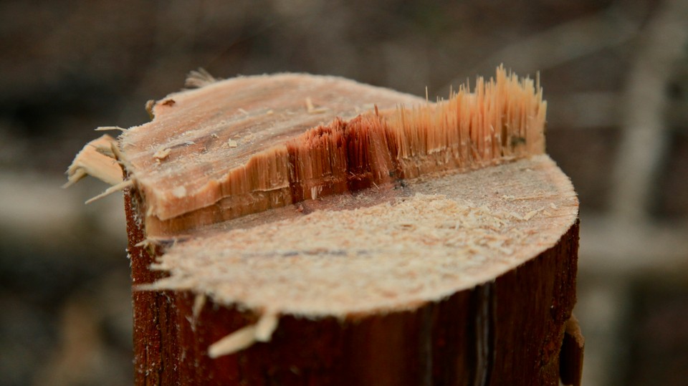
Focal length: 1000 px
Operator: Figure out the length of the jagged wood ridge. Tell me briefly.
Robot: Approximately 118mm.
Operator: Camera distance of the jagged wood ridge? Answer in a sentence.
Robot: It's 287mm away.
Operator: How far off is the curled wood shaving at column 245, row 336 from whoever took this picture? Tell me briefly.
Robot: Maybe 221mm.
